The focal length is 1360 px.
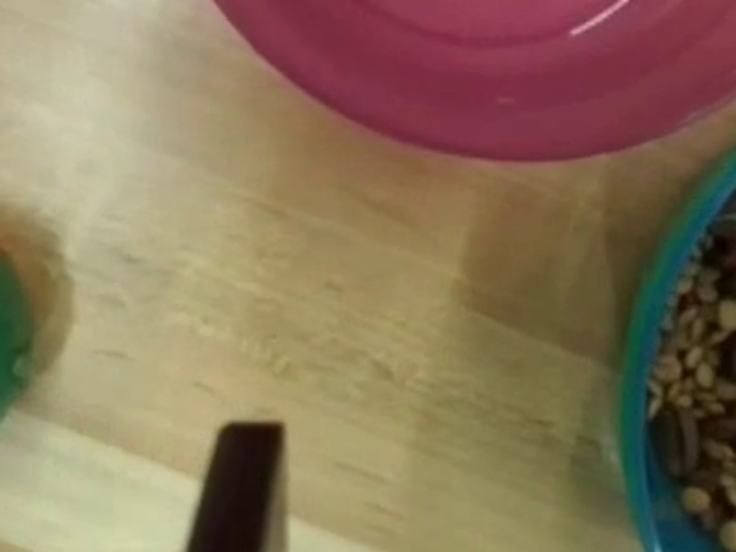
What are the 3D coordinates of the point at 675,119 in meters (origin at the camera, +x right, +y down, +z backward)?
(0.049, -0.025, -0.218)

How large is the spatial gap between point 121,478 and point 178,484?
11 millimetres

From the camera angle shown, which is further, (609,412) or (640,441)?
(609,412)

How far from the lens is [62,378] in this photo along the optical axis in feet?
0.86

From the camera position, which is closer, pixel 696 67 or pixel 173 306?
pixel 696 67

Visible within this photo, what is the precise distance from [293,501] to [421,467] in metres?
0.03

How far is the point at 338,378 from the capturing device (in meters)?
0.27

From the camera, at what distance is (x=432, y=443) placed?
0.876 feet

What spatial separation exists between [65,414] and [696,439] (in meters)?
0.12

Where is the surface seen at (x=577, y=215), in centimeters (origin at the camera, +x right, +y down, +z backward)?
(4.0, -1.1, -26.0)

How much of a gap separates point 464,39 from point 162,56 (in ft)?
0.18

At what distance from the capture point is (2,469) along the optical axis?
0.871 ft

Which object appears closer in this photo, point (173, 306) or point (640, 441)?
point (640, 441)

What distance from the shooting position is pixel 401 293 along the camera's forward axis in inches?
10.33

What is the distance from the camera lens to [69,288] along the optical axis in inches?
10.27

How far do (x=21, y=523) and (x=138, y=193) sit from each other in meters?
0.07

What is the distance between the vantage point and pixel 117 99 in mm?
256

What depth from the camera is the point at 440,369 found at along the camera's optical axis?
0.869ft

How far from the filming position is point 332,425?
10.48 inches

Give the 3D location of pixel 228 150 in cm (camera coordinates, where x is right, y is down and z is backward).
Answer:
(-2.6, -2.3, -25.7)
